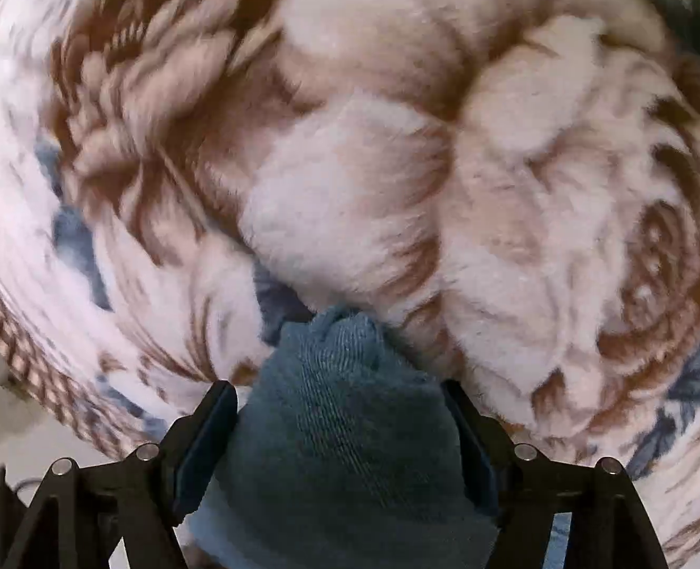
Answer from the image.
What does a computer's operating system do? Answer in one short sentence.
It manages the computer's hardware and lets other programs run.

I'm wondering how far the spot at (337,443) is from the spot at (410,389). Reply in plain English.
~0.026 m

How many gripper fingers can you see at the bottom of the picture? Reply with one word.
Two

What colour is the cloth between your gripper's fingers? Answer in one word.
Blue

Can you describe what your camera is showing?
A bunched-up piece of fabric sits between two black gripper fingers, in front of a soft material printed with large flowers.

